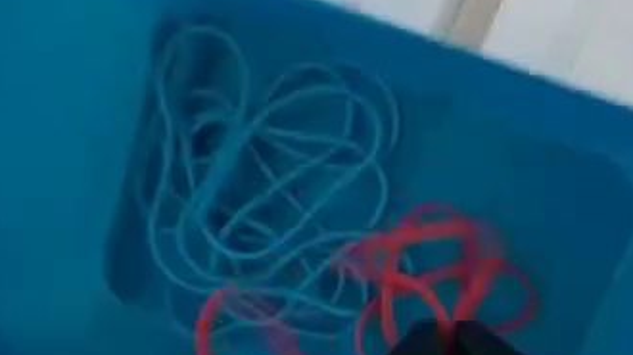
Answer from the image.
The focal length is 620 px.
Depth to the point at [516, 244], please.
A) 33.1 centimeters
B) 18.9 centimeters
B
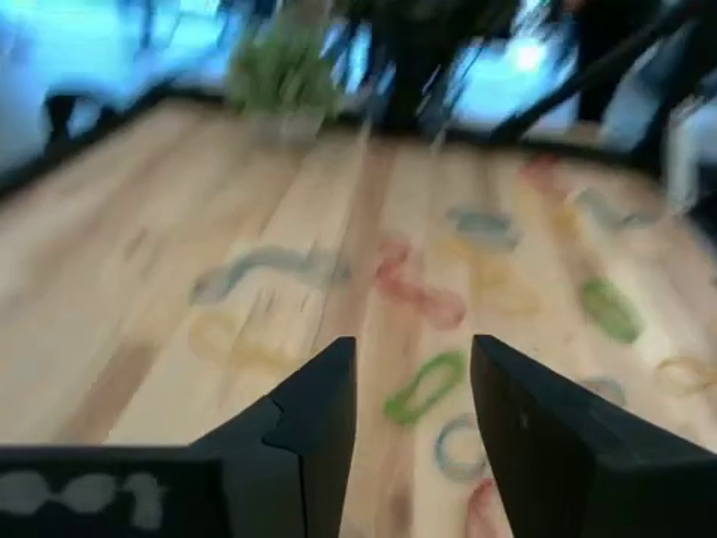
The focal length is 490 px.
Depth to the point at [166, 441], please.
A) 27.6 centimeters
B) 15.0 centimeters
A
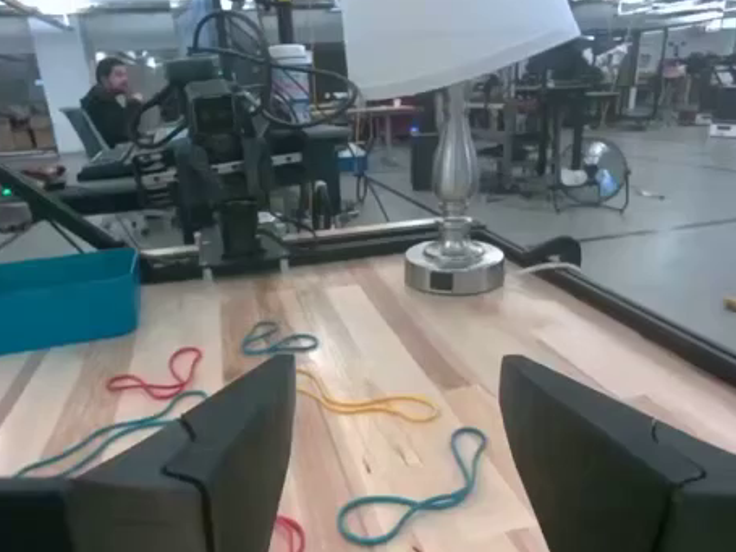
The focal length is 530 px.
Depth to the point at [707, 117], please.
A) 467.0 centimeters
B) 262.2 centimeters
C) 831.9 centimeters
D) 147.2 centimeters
A
